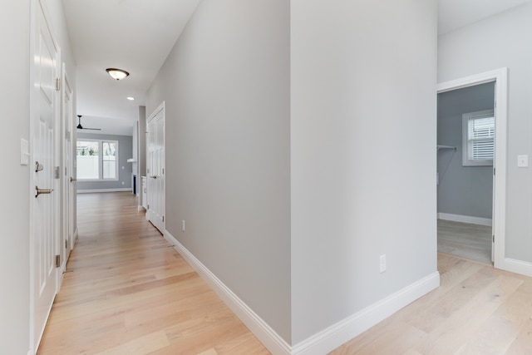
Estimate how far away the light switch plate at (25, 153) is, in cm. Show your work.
Endpoints: (24, 139), (24, 165)
Physical span ≈ 12.4 cm
Span in pixels = 165 - 139 = 26 px
Focal length ≈ 250 px
Depth = focal length × physical span / span in pixels = 250 × 12.4 / 26 = 119.2 cm
